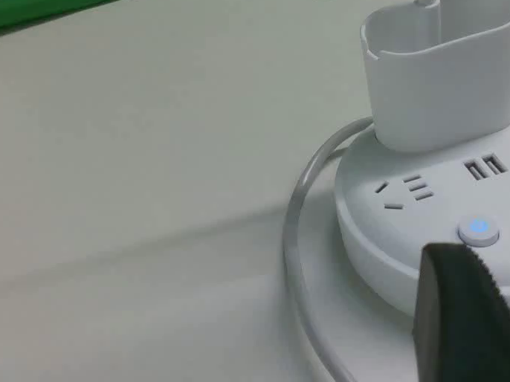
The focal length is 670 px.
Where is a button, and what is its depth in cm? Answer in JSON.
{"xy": [477, 230], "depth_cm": 26.9}
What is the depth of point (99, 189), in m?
0.407
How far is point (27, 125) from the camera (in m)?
0.483
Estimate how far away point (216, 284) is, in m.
0.328
